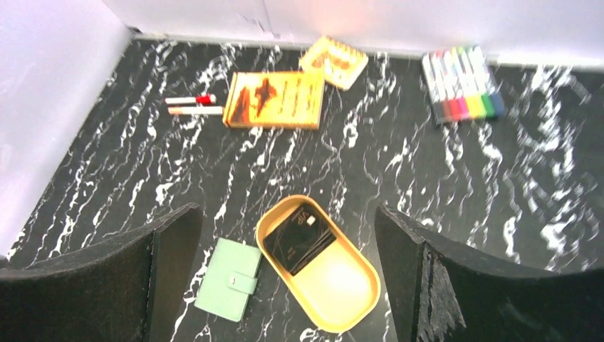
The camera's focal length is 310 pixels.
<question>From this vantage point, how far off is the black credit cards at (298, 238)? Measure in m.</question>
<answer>0.442 m</answer>
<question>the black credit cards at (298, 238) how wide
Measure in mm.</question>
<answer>89 mm</answer>
